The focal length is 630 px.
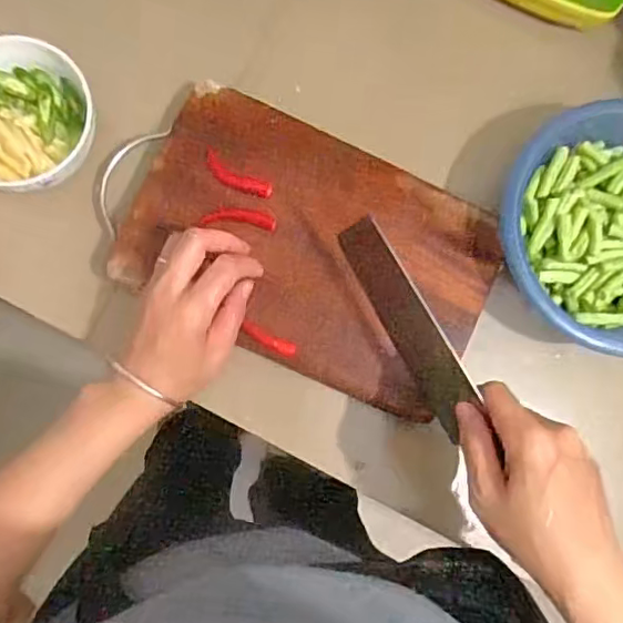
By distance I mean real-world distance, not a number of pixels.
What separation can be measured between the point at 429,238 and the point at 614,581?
0.878 ft

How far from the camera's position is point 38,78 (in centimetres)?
47.7

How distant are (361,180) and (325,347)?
0.135 metres

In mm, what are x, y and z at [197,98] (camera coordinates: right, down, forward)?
(-87, -163, 481)

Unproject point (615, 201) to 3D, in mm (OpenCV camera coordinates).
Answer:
(233, -85, 483)

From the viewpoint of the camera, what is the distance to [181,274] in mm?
407

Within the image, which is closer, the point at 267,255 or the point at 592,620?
the point at 592,620

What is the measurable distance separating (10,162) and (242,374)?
333 millimetres

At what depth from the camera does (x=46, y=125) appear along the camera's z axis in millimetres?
473

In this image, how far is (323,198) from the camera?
0.491 metres

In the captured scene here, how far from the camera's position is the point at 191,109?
48.1 centimetres

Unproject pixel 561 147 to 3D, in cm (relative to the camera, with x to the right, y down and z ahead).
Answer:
(19.6, -12.8, 49.3)

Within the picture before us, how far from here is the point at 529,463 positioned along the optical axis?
352 mm

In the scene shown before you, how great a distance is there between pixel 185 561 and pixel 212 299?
15.8cm

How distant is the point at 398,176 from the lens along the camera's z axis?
500 mm

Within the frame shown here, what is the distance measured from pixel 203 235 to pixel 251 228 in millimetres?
63

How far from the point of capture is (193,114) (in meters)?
0.479

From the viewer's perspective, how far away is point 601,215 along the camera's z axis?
478 mm

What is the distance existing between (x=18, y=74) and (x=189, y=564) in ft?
1.248

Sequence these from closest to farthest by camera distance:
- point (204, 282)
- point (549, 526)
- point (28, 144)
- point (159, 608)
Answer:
point (159, 608), point (549, 526), point (204, 282), point (28, 144)

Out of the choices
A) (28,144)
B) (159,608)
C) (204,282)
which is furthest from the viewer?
(28,144)

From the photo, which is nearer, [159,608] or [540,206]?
[159,608]
